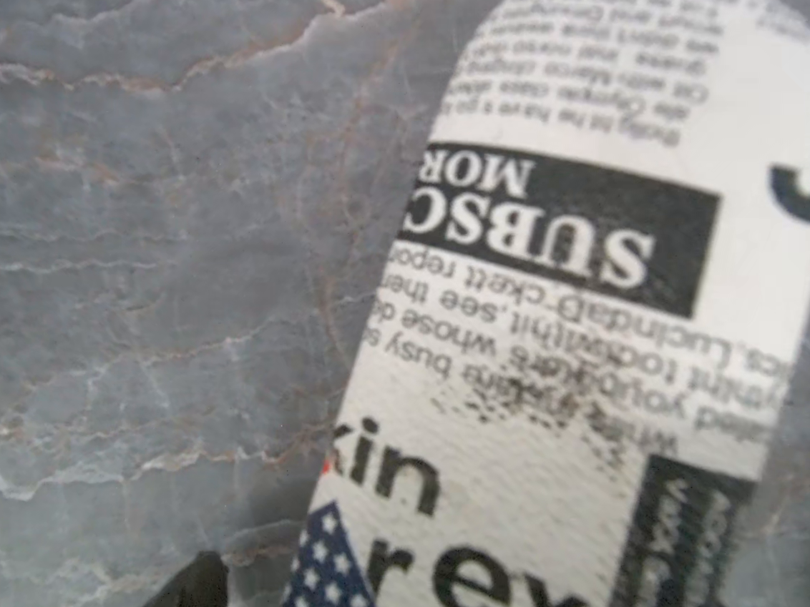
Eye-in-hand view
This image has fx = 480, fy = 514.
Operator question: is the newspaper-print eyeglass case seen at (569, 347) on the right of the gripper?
Yes
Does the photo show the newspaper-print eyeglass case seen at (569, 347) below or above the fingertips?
Above
